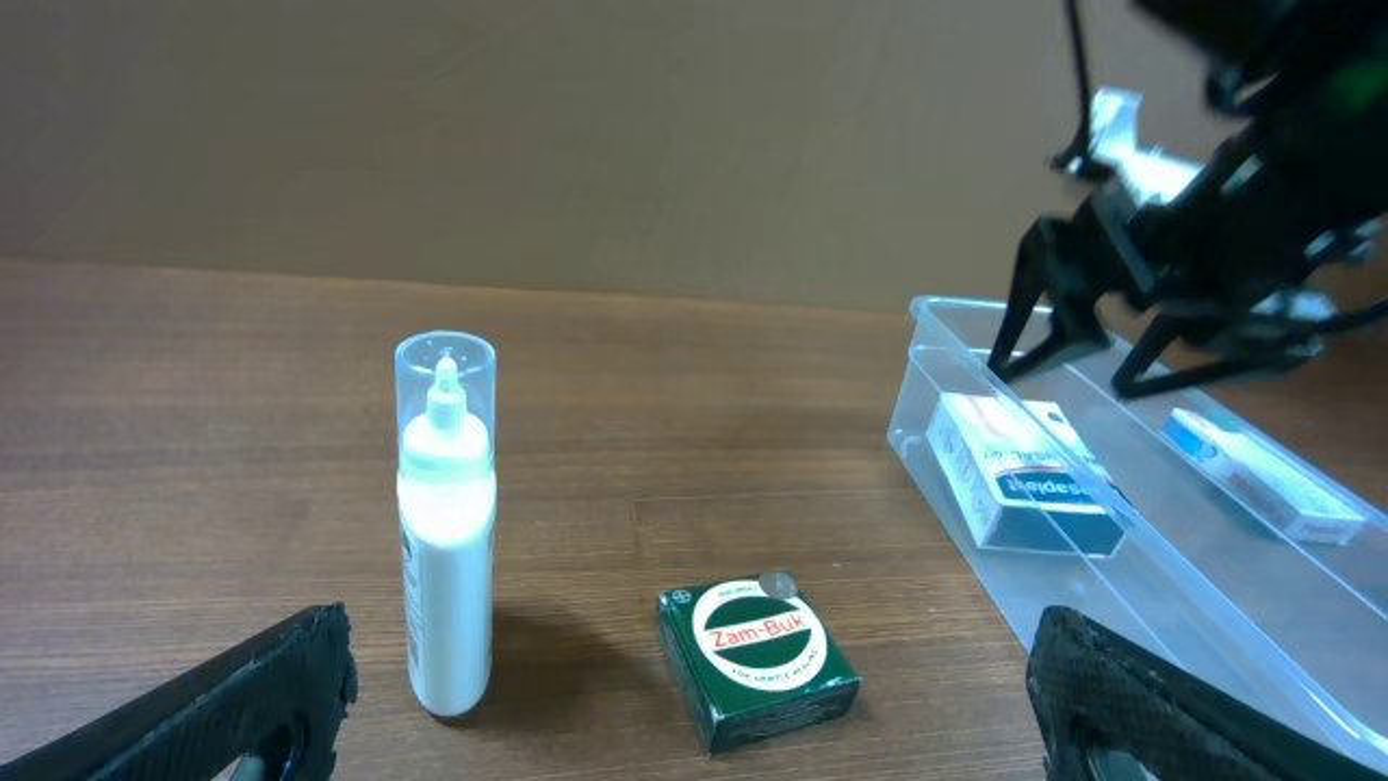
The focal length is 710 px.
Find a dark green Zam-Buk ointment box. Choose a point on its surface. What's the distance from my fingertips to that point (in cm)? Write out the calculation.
Where the fingertips would meet: pixel (689, 641), depth ~ 9.5 cm
Dark green Zam-Buk ointment box: pixel (768, 680), depth ~ 26.8 cm
Forward = object depth - fingertip depth = 26.8 - 9.5 = 17.3 cm
Right of the fingertips ~ 2.9 cm
Down from the fingertips ~ 7.6 cm
Straight-line distance = sqrt(forward**2 + right**2 + down**2) = sqrt(17.3**2 + 2.9**2 + 7.6**2) = 19.1 cm
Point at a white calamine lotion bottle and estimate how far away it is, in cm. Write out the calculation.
Position in the image: (445, 361)
Edge pixels: (402, 525), (493, 525)
Size in the image = 493 - 402 = 91 px
Real size ~ 2.7 cm
Depth = focal length * real size / size in the image = 710 * 2.7 / 91 = 21.1 cm
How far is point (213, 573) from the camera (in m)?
0.300
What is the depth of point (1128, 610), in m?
0.286
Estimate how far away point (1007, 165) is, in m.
0.630
